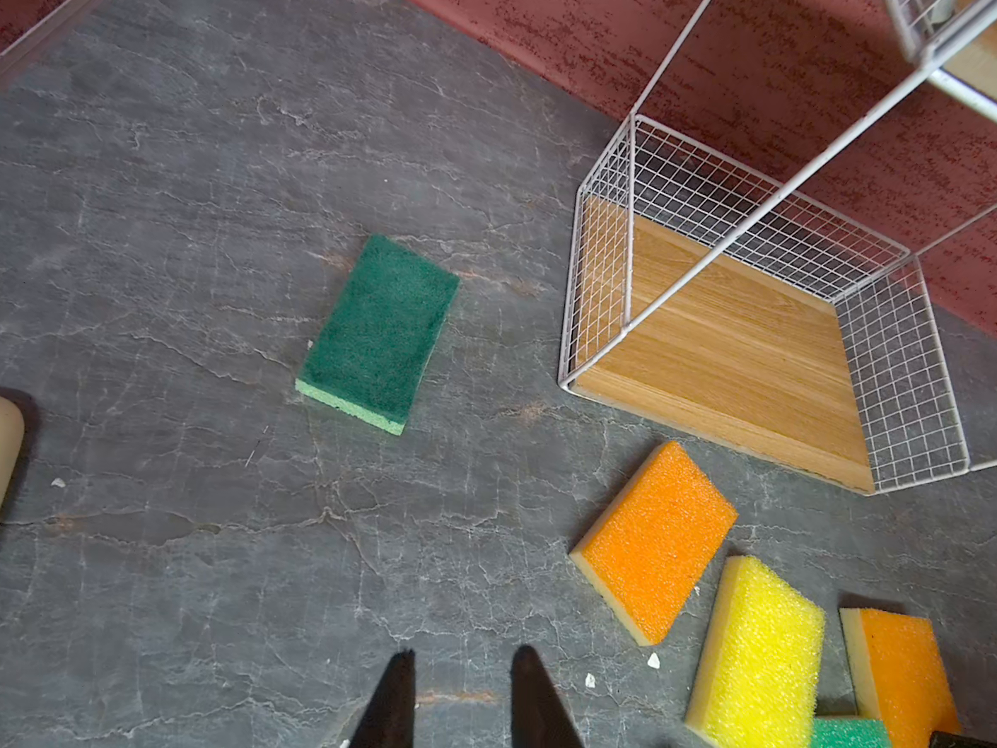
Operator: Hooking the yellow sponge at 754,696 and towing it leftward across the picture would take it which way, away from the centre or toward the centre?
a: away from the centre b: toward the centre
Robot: b
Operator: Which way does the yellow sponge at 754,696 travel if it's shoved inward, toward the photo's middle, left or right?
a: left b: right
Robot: a
